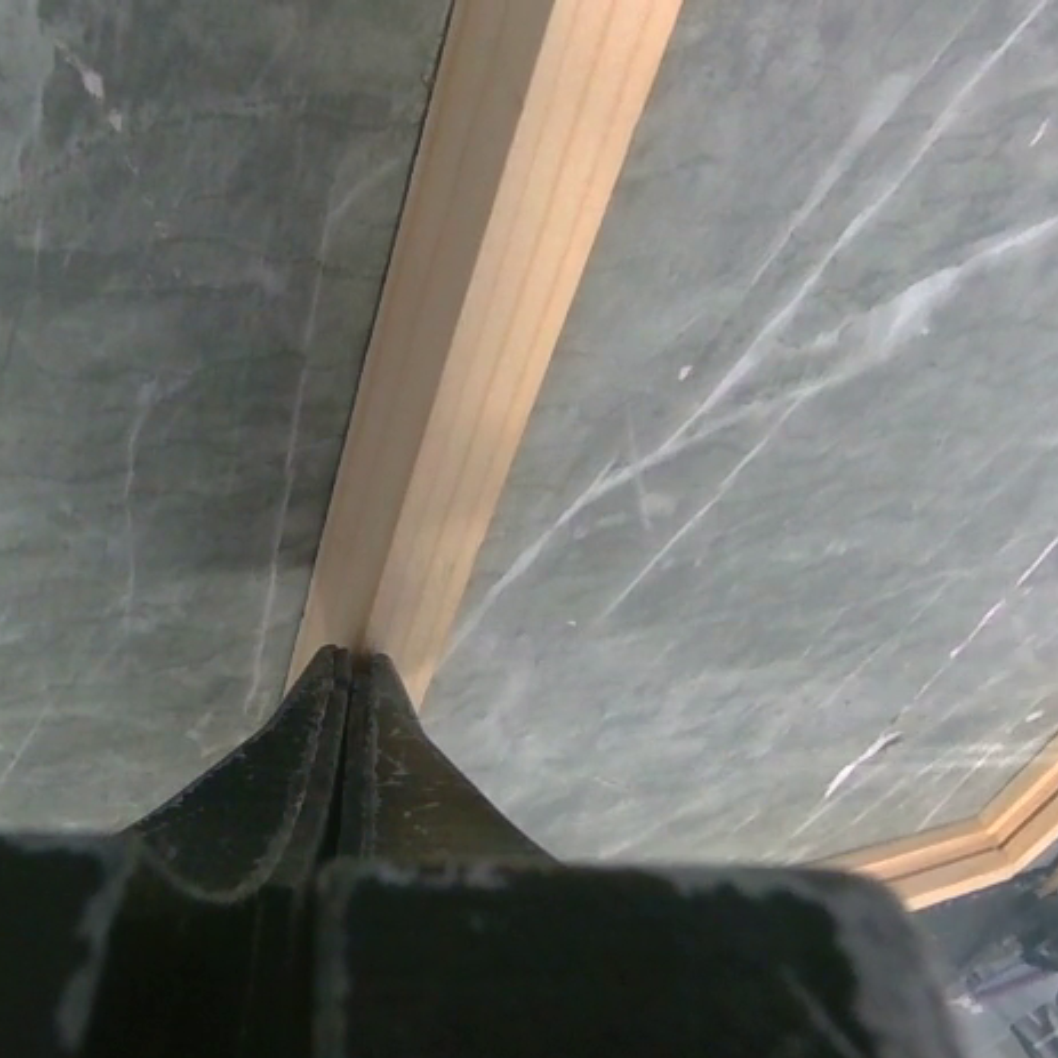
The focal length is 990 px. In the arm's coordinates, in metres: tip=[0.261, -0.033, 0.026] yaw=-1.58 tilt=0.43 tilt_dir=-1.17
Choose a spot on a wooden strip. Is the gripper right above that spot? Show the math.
Wooden strip: pixel (547, 69)
Spot straight below the gripper: (325, 604)
Gap right in the image ≈ 0.026 m
Gap up in the image ≈ 0.080 m
Image right, in the arm's axes = (cos(yaw), sin(yaw)) = (cos(-1.58), sin(-1.58)) = (-0.009, -1.000)
Image up, in the arm's axes = (-sin(yaw), cos(yaw)) = (1.000, -0.009)
Move = gap right * image right + gap up * image up = 0.026 * (-0.009, -1.000) + 0.080 * (1.000, -0.009) = (0.080, -0.027) m
New position = tip + move = (0.261, -0.033) + (0.080, -0.027) = (0.341, -0.060) m
Distance to move = sqrt(0.080^2 + (-0.027)^2) = 0.084 m
Lined up (within 0.02 m)? 0.084 >= 0.02, so no
